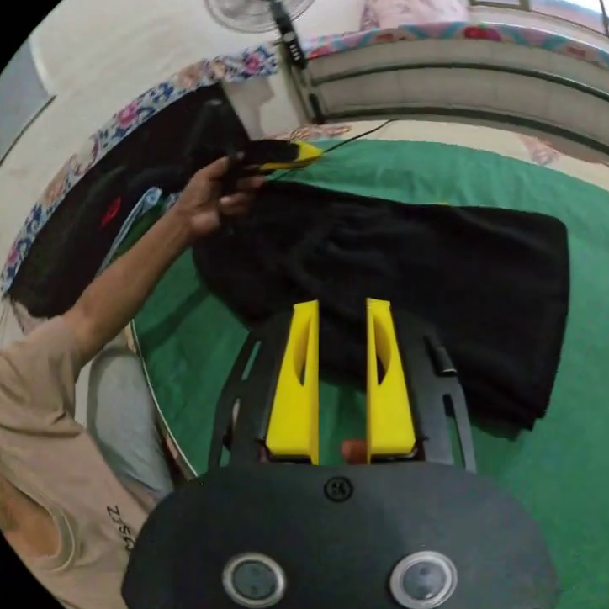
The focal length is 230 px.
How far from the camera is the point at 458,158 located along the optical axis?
37.8 cm

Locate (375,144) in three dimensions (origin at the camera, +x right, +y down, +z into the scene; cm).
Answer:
(17.9, -44.2, 54.0)

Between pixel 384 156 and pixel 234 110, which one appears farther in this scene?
pixel 234 110

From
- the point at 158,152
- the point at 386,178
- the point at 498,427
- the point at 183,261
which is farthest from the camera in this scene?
the point at 158,152

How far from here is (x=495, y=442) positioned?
0.152m

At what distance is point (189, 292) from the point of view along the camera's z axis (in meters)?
0.522

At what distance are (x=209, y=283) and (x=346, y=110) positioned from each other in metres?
1.419

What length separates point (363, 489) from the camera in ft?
0.136

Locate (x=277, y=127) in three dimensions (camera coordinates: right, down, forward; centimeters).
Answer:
(-21.6, -112.6, 127.5)

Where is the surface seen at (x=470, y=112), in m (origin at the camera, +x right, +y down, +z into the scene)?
(0.731, -0.925, 0.698)

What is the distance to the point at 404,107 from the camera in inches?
36.32

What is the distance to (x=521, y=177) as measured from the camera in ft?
0.929

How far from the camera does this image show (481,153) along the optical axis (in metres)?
0.359

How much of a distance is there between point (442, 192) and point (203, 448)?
581 mm

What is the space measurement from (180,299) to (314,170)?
1.572 ft

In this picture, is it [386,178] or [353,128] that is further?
[353,128]

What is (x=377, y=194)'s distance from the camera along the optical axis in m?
0.428

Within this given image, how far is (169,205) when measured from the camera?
1.934ft

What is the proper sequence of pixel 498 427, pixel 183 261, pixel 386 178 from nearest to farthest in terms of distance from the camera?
pixel 498 427 → pixel 386 178 → pixel 183 261

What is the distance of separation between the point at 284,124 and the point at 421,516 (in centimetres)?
176.5

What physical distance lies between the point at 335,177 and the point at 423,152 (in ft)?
0.733

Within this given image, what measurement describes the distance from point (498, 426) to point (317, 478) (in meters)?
0.228

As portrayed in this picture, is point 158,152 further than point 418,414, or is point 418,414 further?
point 158,152
